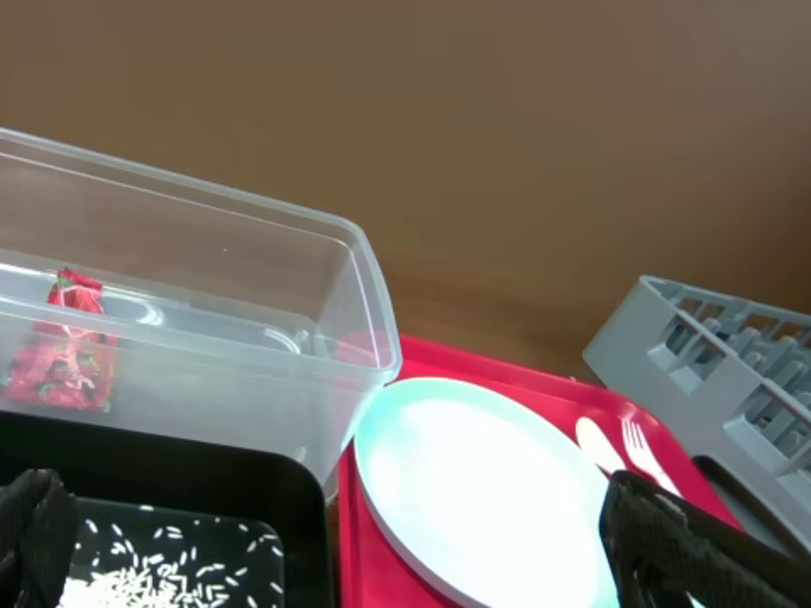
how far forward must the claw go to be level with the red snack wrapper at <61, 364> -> Roughly 13.3 cm.
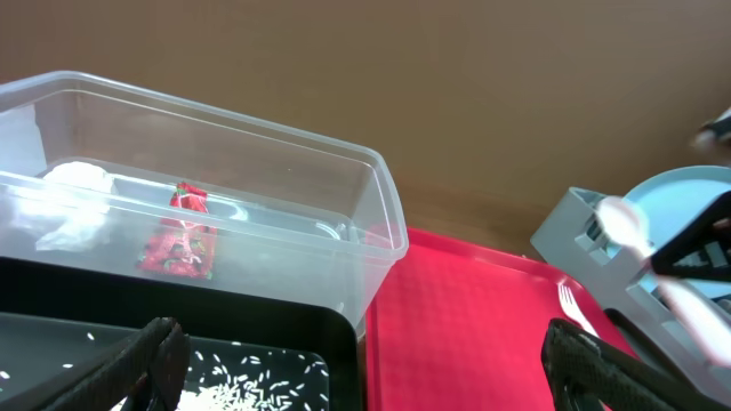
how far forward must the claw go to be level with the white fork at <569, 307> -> Roughly 26.9 cm.
